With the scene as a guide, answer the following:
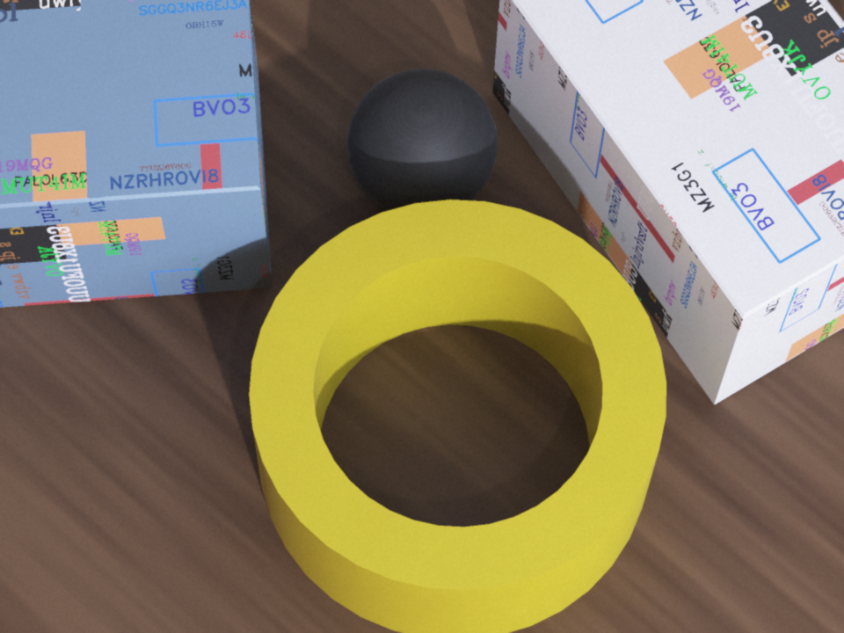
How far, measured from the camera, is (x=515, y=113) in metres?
0.729

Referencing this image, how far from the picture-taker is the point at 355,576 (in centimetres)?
64.4

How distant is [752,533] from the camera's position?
688 mm

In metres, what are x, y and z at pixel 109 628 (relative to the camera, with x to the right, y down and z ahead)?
(-0.085, 0.085, 0.676)

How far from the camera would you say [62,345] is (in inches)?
27.86

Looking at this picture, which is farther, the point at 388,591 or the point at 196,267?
the point at 196,267

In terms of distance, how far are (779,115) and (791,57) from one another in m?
0.018

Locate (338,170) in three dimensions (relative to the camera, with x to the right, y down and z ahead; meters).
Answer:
(-0.025, -0.043, 0.730)

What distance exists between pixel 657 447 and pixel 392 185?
4.33 inches

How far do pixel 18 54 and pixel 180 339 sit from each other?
0.314 ft

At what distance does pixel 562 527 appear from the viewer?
0.638 m

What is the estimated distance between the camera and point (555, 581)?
25.45 inches

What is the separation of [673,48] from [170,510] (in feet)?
0.614

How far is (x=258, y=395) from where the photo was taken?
0.651 metres

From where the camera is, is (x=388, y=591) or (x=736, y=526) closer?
(x=388, y=591)

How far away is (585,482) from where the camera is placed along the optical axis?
64.3cm

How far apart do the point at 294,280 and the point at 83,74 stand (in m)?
0.079

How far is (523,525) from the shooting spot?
0.638 m

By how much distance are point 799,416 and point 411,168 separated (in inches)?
5.12

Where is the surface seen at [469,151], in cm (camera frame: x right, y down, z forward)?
(1.3, -4.6, 69.3)
